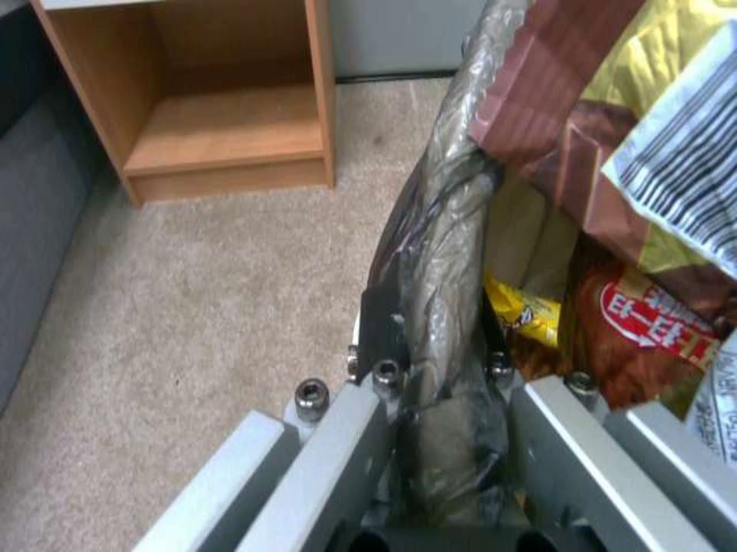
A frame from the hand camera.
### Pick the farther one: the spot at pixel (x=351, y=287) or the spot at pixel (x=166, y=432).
spot at pixel (x=351, y=287)

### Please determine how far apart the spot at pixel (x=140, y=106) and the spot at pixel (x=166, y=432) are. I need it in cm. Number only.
50.7

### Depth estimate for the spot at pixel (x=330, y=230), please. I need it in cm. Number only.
67.6

